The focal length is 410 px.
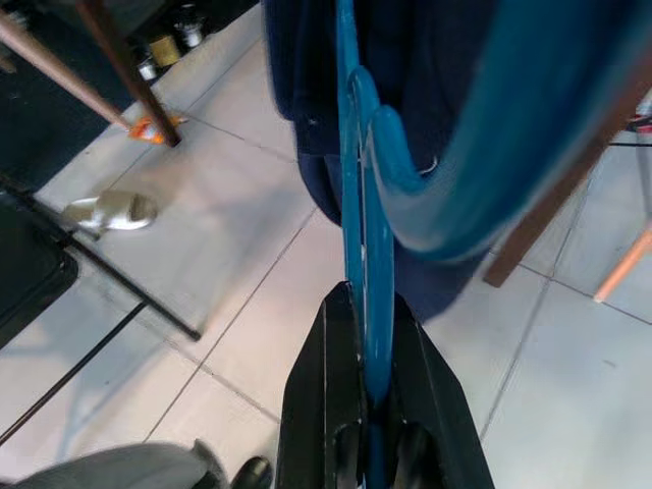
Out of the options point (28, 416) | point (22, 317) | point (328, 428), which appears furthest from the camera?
point (28, 416)

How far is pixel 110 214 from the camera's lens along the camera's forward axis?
109.7cm

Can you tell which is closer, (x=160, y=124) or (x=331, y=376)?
(x=331, y=376)

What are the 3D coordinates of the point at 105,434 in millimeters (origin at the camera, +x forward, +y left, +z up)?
(855, 454, -411)

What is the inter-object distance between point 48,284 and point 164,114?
2.178 ft

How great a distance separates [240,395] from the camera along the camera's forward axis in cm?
86.7

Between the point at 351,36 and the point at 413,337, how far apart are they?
0.286ft

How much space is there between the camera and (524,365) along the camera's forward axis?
826mm

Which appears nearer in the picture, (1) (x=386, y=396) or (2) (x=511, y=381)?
(1) (x=386, y=396)

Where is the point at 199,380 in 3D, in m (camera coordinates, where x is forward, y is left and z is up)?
(0.893, 0.270, -0.311)

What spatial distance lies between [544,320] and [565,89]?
94.0 cm

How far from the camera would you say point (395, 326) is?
7.9cm

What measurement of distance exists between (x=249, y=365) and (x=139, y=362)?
0.836 ft

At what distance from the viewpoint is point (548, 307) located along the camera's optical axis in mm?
877

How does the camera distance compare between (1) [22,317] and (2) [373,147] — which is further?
(1) [22,317]

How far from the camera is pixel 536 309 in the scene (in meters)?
0.88

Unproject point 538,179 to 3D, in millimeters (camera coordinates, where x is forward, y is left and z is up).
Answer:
(58, -30, 8)

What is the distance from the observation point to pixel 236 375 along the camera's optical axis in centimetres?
89.4

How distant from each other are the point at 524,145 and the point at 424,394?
4.2 centimetres

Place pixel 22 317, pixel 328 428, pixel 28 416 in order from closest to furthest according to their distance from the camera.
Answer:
1. pixel 328 428
2. pixel 22 317
3. pixel 28 416

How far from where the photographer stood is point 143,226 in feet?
3.69

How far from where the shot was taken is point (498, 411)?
2.590 ft

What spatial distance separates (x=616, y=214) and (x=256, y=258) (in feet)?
2.86
